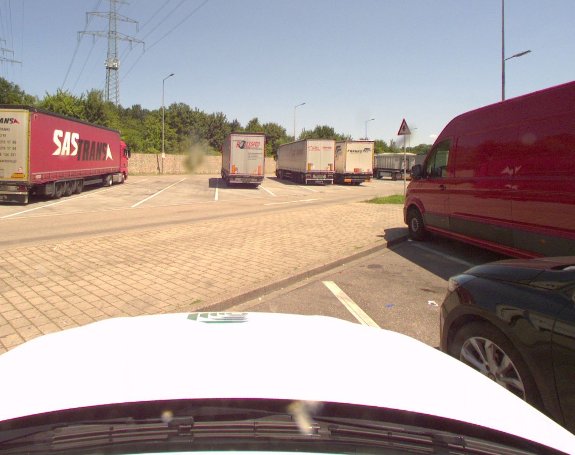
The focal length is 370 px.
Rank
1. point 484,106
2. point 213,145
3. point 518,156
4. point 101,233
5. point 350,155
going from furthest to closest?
point 213,145, point 350,155, point 101,233, point 484,106, point 518,156

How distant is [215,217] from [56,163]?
9.69 meters

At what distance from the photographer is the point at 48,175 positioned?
48.5 ft

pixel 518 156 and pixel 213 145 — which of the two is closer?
pixel 518 156

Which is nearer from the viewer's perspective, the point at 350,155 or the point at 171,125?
the point at 350,155

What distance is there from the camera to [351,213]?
1228 cm

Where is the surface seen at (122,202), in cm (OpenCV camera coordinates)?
(-756, -103, 1601)

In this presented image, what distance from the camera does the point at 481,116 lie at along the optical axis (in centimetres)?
654

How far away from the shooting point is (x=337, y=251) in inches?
275

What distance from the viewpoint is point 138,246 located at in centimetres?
653

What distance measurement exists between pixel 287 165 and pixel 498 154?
3498 cm

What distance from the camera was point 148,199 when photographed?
17855 millimetres

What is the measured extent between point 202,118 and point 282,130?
1984 cm

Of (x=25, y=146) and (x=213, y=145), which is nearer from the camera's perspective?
(x=25, y=146)

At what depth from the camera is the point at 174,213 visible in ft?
41.2

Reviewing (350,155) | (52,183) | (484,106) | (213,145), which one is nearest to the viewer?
(484,106)

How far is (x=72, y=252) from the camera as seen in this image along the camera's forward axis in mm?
5739

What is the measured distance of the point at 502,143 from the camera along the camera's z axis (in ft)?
19.8

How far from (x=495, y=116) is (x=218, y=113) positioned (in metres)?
57.7

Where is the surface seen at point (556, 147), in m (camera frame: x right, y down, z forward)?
(3.09, -0.98, 5.09)

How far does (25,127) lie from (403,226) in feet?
44.8

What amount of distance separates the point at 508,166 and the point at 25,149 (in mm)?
14877

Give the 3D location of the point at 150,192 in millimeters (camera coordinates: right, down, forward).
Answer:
(-8368, -2011, 21546)
